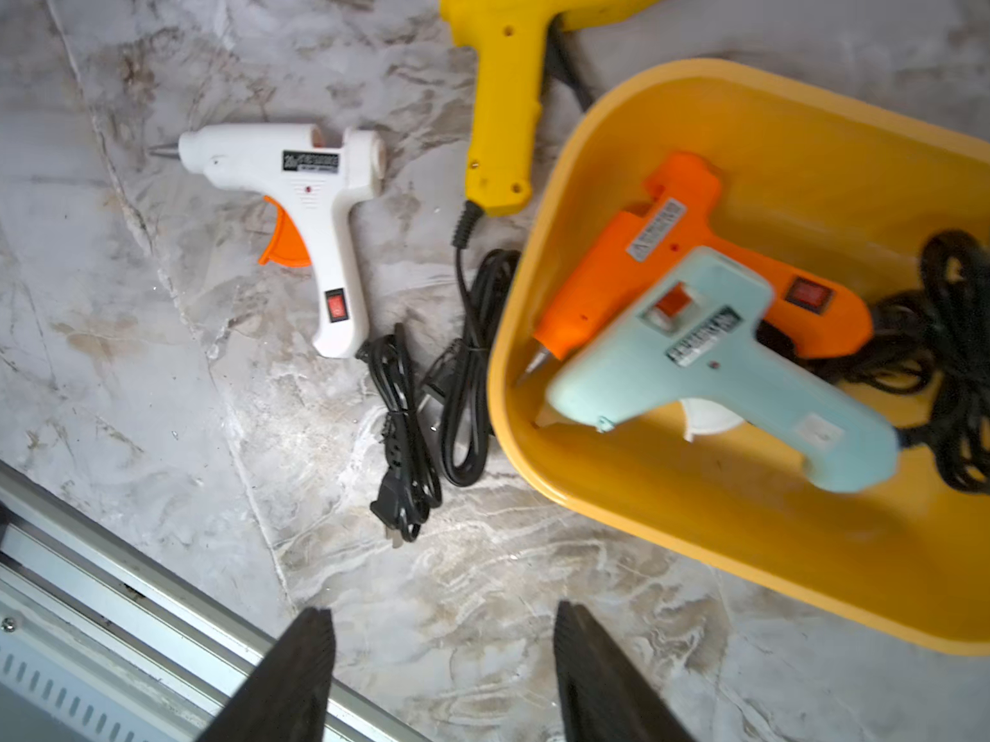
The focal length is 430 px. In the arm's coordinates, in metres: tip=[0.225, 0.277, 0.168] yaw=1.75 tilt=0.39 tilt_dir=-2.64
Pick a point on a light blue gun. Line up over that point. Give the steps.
Light blue gun: pixel (679, 348)
Spot straight below the gripper: (481, 463)
Offset right in the image ≈ 0.082 m
Offset up in the image ≈ 0.056 m
Image right, in the arm's axes = (cos(yaw), sin(yaw)) = (cos(1.75), sin(1.75)) = (-0.178, 0.984)
Image up, in the arm's axes = (-sin(yaw), cos(yaw)) = (-0.984, -0.178)
Move = offset right × image right + offset up × image up = 0.082 × (-0.178, 0.984) + 0.056 × (-0.984, -0.178) = (-0.070, 0.071) m
Goal = tip + move = (0.225, 0.277) + (-0.070, 0.071) = (0.155, 0.348) m
Length of the move = √((-0.070)² + 0.071²) = 0.100 m
Already lined up (within 0.02 m)? 0.100 ≥ 0.02, so no
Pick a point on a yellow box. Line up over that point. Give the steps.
Yellow box: pixel (944, 567)
Spot straight below the gripper: (481, 463)
Offset right in the image ≈ 0.229 m
Offset up in the image ≈ -0.045 m
Image right, in the arm's axes = (cos(yaw), sin(yaw)) = (cos(1.75), sin(1.75)) = (-0.178, 0.984)
Image up, in the arm's axes = (-sin(yaw), cos(yaw)) = (-0.984, -0.178)
Move = offset right × image right + offset up × image up = 0.229 × (-0.178, 0.984) + (-0.045) × (-0.984, -0.178) = (0.004, 0.233) m
Goal = tip + move = (0.225, 0.277) + (0.004, 0.233) = (0.229, 0.510) m
Length of the move = √(0.004² + 0.233²) = 0.233 m
Already lined up (within 0.02 m)? 0.233 ≥ 0.02, so no
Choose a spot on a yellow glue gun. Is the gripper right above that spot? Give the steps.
Yellow glue gun: pixel (503, 27)
Spot straight below the gripper: (481, 463)
Offset right in the image ≈ 0.009 m
Offset up in the image ≈ 0.188 m
Image right, in the arm's axes = (cos(yaw), sin(yaw)) = (cos(1.75), sin(1.75)) = (-0.178, 0.984)
Image up, in the arm's axes = (-sin(yaw), cos(yaw)) = (-0.984, -0.178)
Move = offset right × image right + offset up × image up = 0.009 × (-0.178, 0.984) + 0.188 × (-0.984, -0.178) = (-0.187, -0.025) m
Goal = tip + move = (0.225, 0.277) + (-0.187, -0.025) = (0.038, 0.252) m
Length of the move = √((-0.187)² + (-0.025)²) = 0.189 m
Lined up (within 0.02 m)? 0.189 ≥ 0.02, so no
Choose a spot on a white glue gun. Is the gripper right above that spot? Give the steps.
White glue gun: pixel (273, 158)
Spot straight below the gripper: (481, 463)
Offset right in the image ≈ -0.104 m
Offset up in the image ≈ 0.142 m
Image right, in the arm's axes = (cos(yaw), sin(yaw)) = (cos(1.75), sin(1.75)) = (-0.178, 0.984)
Image up, in the arm's axes = (-sin(yaw), cos(yaw)) = (-0.984, -0.178)
Move = offset right × image right + offset up × image up = -0.104 × (-0.178, 0.984) + 0.142 × (-0.984, -0.178) = (-0.121, -0.128) m
Goal = tip + move = (0.225, 0.277) + (-0.121, -0.128) = (0.104, 0.149) m
Length of the move = √((-0.121)² + (-0.128)²) = 0.176 m
Lined up (within 0.02 m)? 0.176 ≥ 0.02, so no
